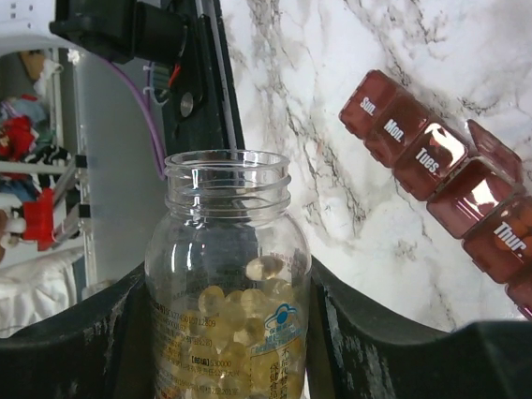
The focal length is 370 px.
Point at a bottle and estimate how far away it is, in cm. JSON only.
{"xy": [229, 260], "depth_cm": 9.5}
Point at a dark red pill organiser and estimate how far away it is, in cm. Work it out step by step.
Position in the image: (469, 181)
Edge pixels: (434, 216), (507, 147)
Size in the image = √((507 - 434)² + (216 - 147)²) = 100 px
Physical size ≈ 5.0 cm
Distance from the camera = focal length · physical size / size in the image = 370 · 5.0 / 100 = 18.5 cm
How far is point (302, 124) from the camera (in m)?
0.31
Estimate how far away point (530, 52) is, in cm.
18.6
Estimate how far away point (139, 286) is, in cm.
10.5
